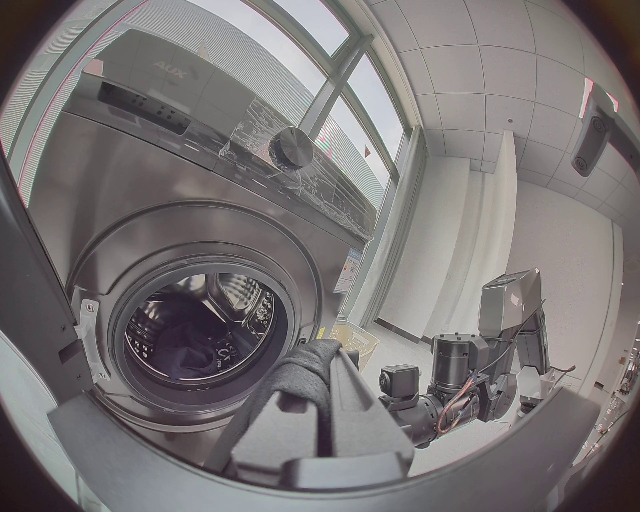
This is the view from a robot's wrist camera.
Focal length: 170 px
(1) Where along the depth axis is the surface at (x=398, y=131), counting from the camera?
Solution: about 75.7in
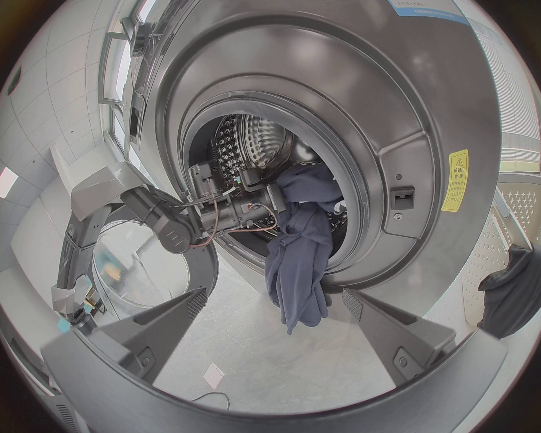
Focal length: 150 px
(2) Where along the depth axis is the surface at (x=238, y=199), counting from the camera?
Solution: about 8.5in
